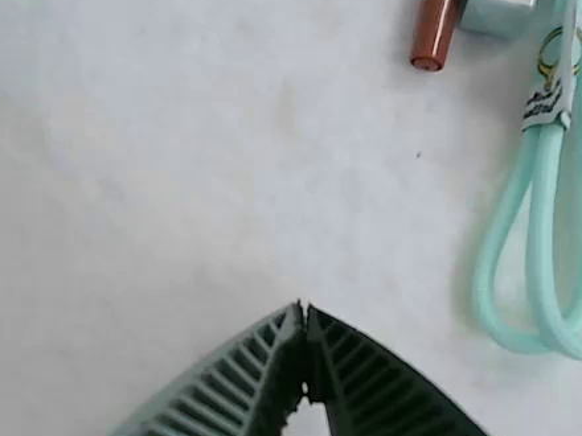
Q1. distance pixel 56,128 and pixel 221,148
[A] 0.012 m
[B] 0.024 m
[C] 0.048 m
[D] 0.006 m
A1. C

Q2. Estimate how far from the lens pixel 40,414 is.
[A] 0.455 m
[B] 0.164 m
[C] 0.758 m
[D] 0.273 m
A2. B

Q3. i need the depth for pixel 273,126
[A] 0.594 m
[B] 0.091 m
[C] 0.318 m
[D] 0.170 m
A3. D

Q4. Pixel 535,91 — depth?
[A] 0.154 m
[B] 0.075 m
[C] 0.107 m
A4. A

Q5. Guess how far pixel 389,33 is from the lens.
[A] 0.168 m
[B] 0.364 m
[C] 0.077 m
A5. A

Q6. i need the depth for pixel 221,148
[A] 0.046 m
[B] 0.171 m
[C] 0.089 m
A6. B

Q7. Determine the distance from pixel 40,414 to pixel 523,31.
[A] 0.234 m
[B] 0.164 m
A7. B

